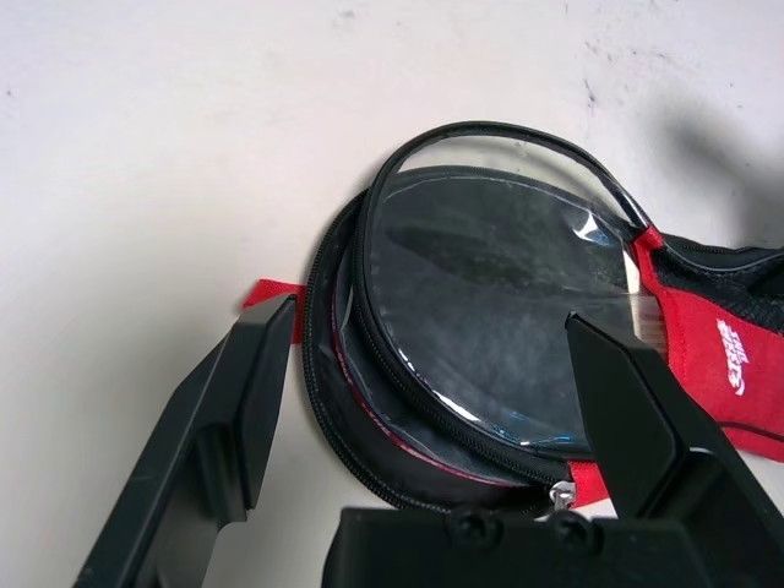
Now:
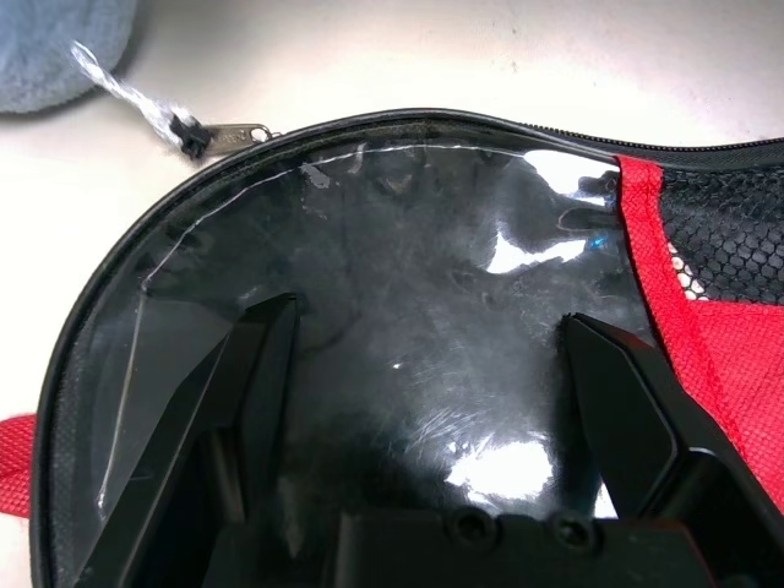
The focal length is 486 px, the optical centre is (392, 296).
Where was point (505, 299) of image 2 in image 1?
[574, 252]
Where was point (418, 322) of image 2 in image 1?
[528, 244]
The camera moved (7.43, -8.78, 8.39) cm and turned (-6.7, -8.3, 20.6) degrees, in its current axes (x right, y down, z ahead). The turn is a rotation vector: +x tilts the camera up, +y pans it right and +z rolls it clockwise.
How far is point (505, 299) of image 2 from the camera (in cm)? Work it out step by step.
In image 1: (574, 252)
Lens distortion: small
With the camera's turn undone = (574, 252) rotated by (6.7, 8.3, -20.6) degrees = (623, 109)
Shift in y = 109 − 299 = -190 px
Pixels from centre = 109 − 296 = -187 px
Depth = (focal length × move down − pixels from centre × move ahead) / shift = (486 × (-8.78) − (-187) × 8.39) / (-190) = (-4267.08 − (-1568.93)) / (-190) = -2698.15 / (-190) = 14.2 cm
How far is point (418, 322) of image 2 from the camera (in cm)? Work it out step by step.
In image 1: (528, 244)
Lens distortion: small
With the camera's turn undone = (528, 244) rotated by (6.7, 8.3, -20.6) degrees = (571, 121)
Shift in y = 121 − 322 = -201 px
Pixels from centre = 121 − 296 = -175 px
Depth = (focal length × move down − pixels from centre × move ahead) / shift = (486 × (-8.78) − (-175) × 8.39) / (-201) = (-4267.08 − (-1468.25)) / (-201) = -2798.83 / (-201) = 13.9 cm
